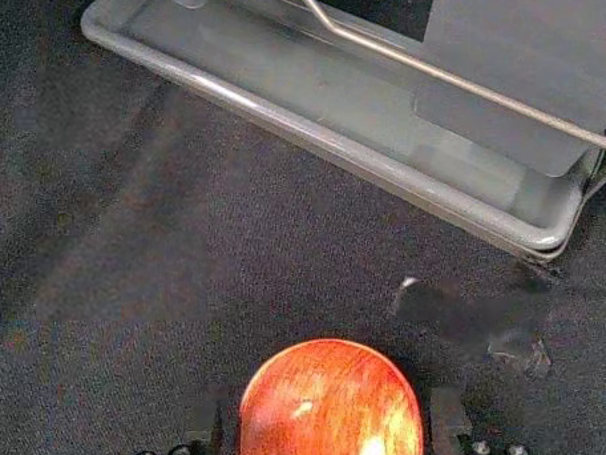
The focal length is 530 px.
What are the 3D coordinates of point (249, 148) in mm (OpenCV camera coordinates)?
(-25, -36, 237)

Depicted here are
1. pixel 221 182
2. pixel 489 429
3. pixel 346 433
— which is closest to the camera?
pixel 346 433

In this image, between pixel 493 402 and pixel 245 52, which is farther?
pixel 245 52

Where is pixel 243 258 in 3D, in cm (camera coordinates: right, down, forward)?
(-2.5, 1.3, 22.2)

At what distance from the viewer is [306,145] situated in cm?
23.3

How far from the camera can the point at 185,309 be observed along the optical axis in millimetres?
218

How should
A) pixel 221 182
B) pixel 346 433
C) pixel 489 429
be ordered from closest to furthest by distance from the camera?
pixel 346 433
pixel 489 429
pixel 221 182

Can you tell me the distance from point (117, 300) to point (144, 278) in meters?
0.014

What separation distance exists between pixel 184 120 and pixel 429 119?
0.380 feet

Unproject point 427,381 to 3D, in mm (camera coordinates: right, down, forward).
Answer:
(49, 60, 207)

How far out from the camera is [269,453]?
16.0cm

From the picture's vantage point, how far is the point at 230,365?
0.212m

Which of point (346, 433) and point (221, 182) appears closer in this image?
point (346, 433)

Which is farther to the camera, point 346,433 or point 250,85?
point 250,85

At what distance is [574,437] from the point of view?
7.85 inches

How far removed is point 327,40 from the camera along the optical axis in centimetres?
24.4

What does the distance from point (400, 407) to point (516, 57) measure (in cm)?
10.8

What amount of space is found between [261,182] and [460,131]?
0.288ft

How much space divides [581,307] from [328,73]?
146 millimetres

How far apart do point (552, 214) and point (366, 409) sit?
0.111 m

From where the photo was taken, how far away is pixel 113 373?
8.39 inches

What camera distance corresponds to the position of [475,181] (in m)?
0.218

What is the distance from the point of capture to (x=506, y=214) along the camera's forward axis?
0.208 m
